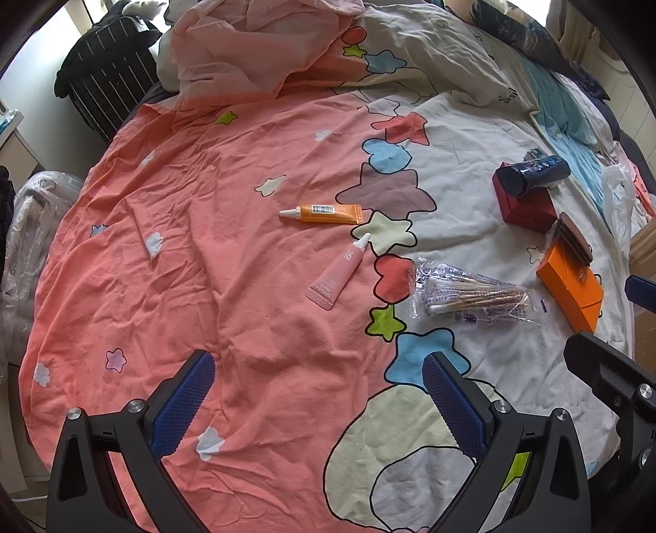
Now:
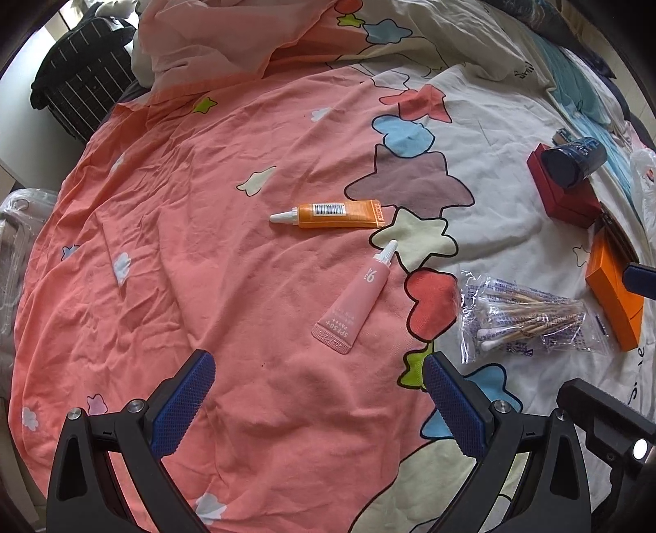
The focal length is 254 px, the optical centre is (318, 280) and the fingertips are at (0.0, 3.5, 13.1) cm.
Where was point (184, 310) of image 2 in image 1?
[211, 274]
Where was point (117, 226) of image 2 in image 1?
[147, 212]
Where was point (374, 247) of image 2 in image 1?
[353, 238]
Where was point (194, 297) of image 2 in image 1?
[220, 265]
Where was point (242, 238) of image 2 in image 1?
[258, 225]
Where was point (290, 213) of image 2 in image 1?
[294, 210]
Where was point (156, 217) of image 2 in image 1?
[188, 206]
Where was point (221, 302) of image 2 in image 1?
[240, 269]
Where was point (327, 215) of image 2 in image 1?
[321, 213]
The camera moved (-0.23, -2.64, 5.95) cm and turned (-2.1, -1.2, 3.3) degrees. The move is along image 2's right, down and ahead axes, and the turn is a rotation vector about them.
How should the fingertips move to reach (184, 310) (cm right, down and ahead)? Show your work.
Same point in image 1: (211, 274)
Lens distortion: too large to triangulate
Depth ≈ 14.2 cm
Right of the camera ≈ -8.4 cm
Down from the camera ≈ 1.9 cm
Offset = (right, down, depth) - fingertips = (-8.4, 1.9, 14.2) - (0.0, 3.5, 13.1) = (-8.4, -1.6, 1.1) cm
Would closing now pinch that exact spot? no
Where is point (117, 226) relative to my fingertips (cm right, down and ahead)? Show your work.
Same point in image 1: (147, 212)
Lens distortion: too large to triangulate
Depth ≈ 19.8 cm
Right of the camera ≈ -20.9 cm
Down from the camera ≈ -5.6 cm
Offset = (right, down, depth) - fingertips = (-20.9, -5.6, 19.8) - (0.0, 3.5, 13.1) = (-20.9, -9.1, 6.7) cm
Would closing now pinch that exact spot? no
